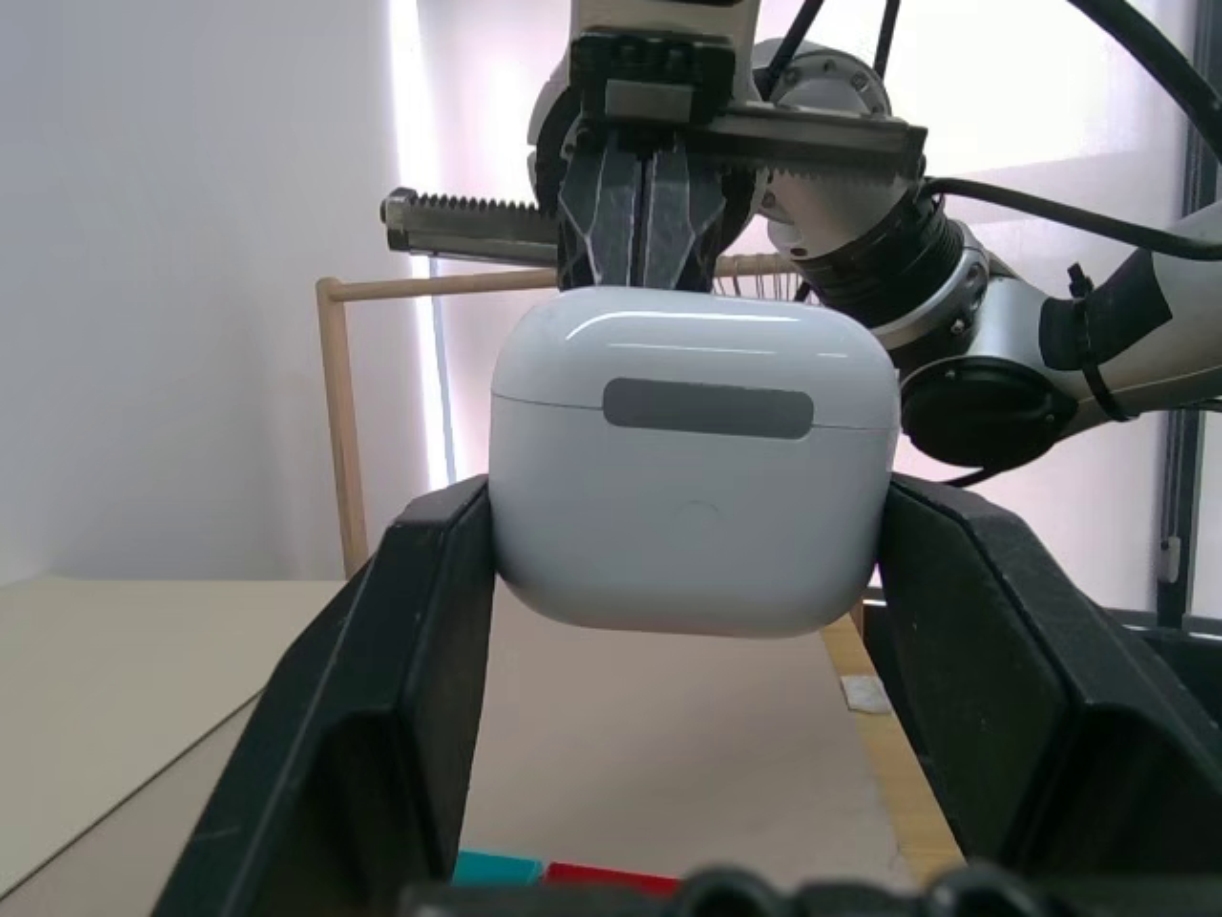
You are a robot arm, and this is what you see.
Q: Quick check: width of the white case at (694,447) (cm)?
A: 4.8 centimetres
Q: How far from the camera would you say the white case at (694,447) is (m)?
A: 0.087 metres
